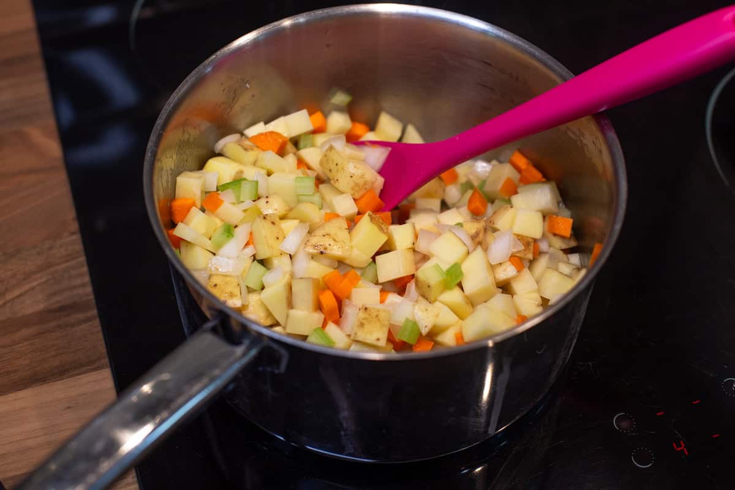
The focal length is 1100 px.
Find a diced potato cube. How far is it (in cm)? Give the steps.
Position in the image: (478, 277)
Endpoints: (474, 249), (481, 302)
Apparent size = √((481 - 474)² + (302 - 249)²) = 53 px
True size ≈ 2.3 cm
Distance = focal length × true size / apparent size = 1100 × 2.3 / 53 = 47.7 cm
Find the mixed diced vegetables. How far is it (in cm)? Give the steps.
Position in the image: (362, 252)
Endpoints: (171, 208), (585, 269)
Apparent size = √((585 - 171)² + (269 - 208)²) = 418 px
True size ≈ 18.3 cm
Distance = focal length × true size / apparent size = 1100 × 18.3 / 418 = 48.2 cm
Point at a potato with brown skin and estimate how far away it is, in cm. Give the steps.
Position in the image: (346, 173)
Endpoints: (322, 155), (370, 188)
Apparent size = √((370 - 322)² + (188 - 155)²) = 58 px
True size ≈ 2.6 cm
Distance = focal length × true size / apparent size = 1100 × 2.6 / 58 = 49.3 cm
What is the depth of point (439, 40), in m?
0.506
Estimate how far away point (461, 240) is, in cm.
47.6
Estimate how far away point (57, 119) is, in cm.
56.1
